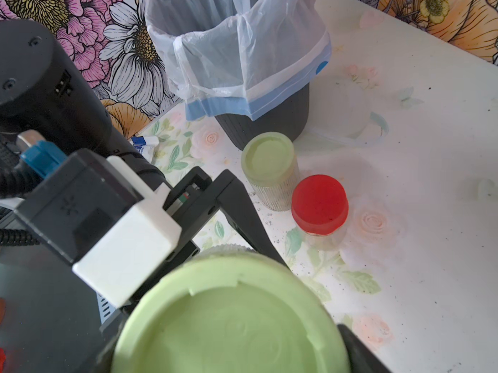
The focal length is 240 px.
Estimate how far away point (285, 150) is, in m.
0.341
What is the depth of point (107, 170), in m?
0.084
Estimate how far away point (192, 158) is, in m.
0.573
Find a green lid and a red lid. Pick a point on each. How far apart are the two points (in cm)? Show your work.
Green lid: pixel (230, 334), depth ≈ 8.2 cm
Red lid: pixel (320, 208), depth ≈ 30.0 cm
Difference across the image ≈ 11.8 cm
Depth difference = 30.0 − 8.2 = 21.8 cm
Distance = √(difference across the image² + depth difference²) = √(11.8² + 21.8²) = 24.8 cm
